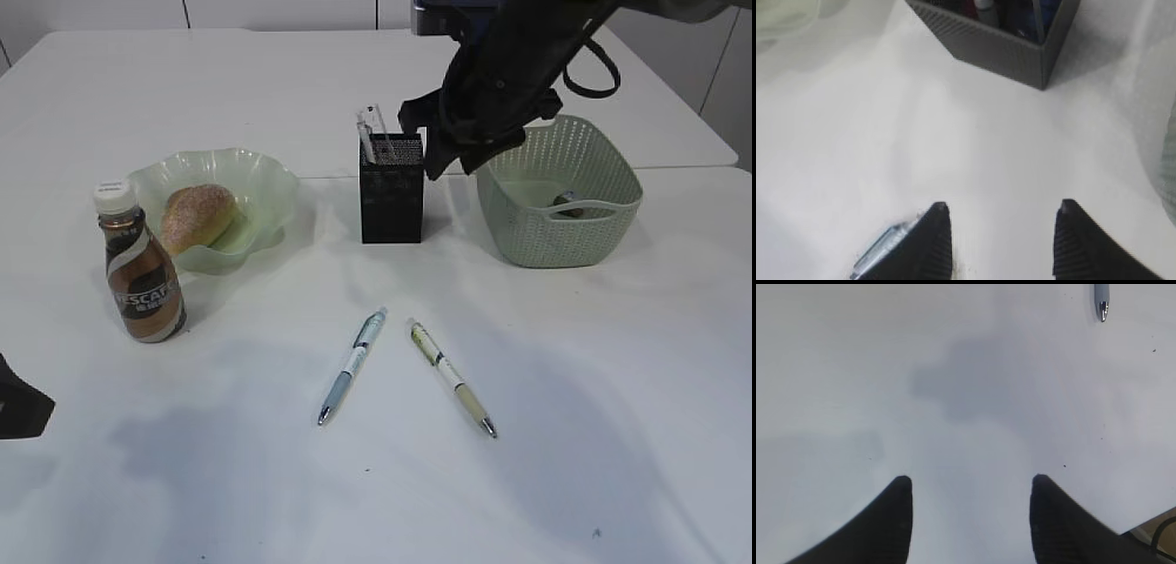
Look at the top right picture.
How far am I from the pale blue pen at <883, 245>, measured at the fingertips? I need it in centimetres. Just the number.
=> 17.2
